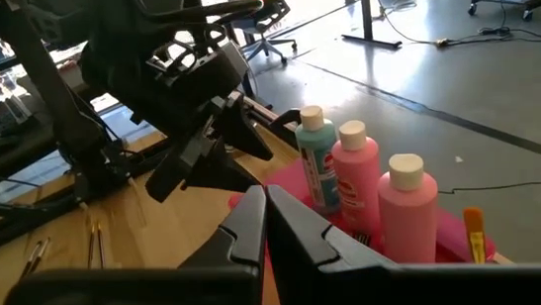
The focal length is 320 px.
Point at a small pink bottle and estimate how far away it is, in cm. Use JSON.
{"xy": [406, 186], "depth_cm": 27.3}
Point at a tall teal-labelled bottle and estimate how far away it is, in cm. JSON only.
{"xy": [315, 132], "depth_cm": 39.4}
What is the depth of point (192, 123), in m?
0.295
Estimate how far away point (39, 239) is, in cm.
61.8
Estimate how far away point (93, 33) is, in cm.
24.7
